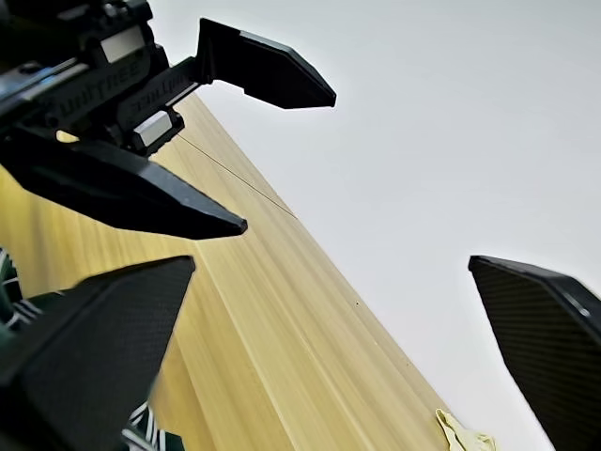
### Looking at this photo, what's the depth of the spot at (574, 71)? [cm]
Roughly 56.2 cm.

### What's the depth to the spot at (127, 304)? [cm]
Roughly 6.1 cm.

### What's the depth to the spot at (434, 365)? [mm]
Roughly 625 mm.

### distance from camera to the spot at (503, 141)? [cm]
Roughly 60.2 cm.

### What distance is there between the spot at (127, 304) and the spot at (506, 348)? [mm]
Roughly 96 mm.

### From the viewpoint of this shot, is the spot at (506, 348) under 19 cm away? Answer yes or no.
Yes.

